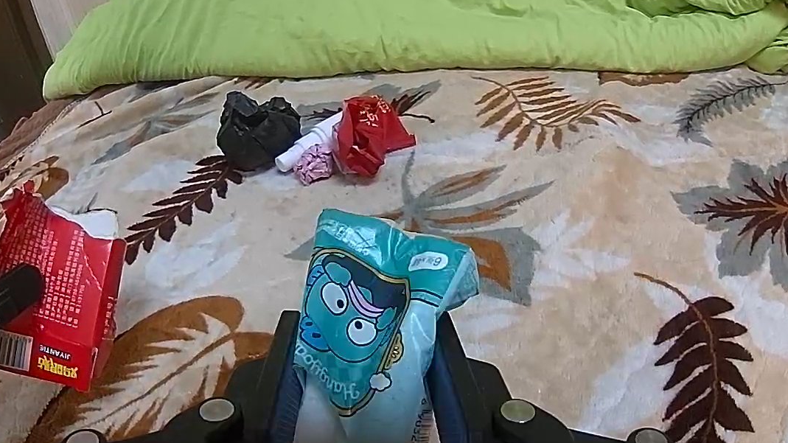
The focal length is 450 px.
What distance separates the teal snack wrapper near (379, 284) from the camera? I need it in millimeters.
109
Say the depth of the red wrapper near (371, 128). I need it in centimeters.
33.8
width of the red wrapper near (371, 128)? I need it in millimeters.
48
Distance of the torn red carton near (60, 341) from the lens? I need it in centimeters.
16.3
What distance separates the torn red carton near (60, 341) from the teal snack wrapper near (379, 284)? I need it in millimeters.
154
